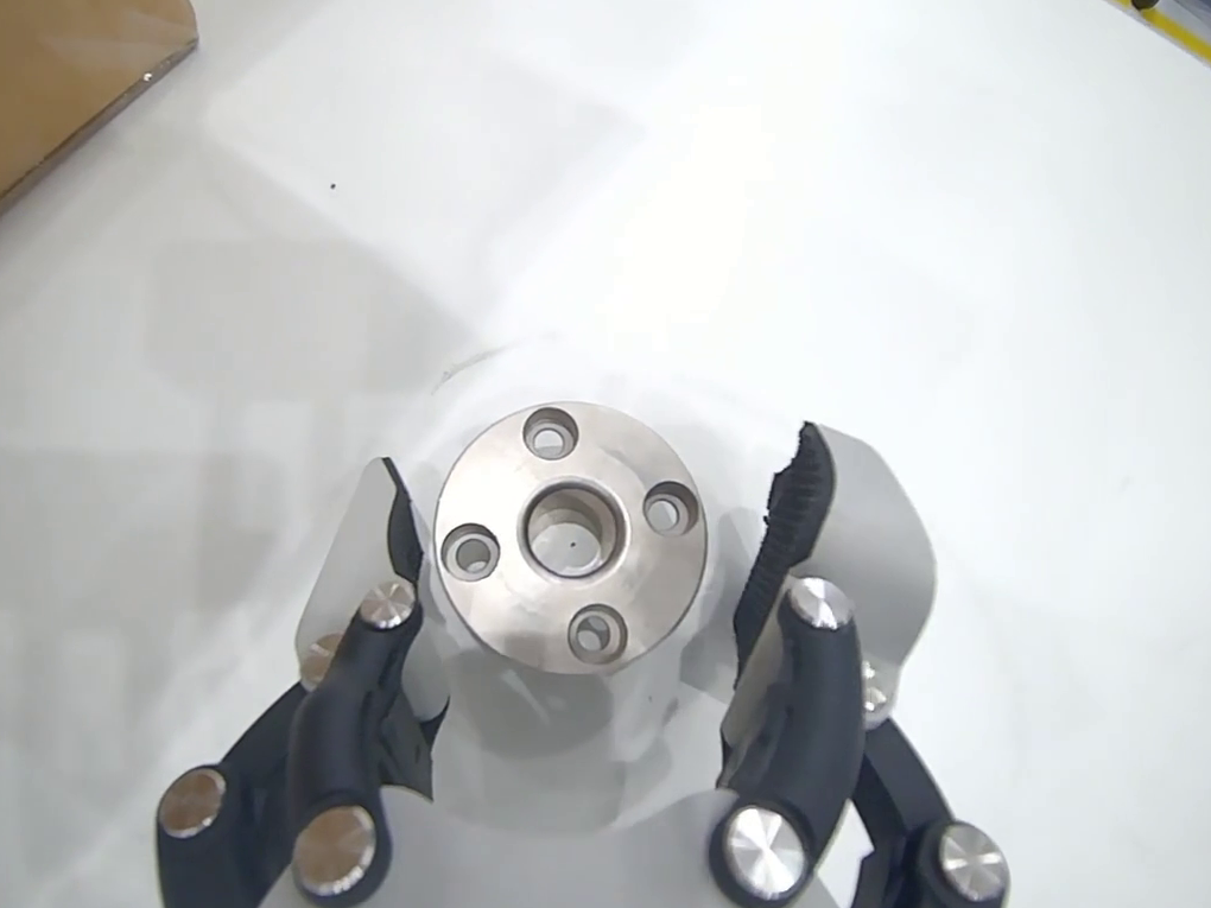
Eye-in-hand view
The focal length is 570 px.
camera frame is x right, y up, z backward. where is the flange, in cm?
(1.0, -2.2, -10.6)
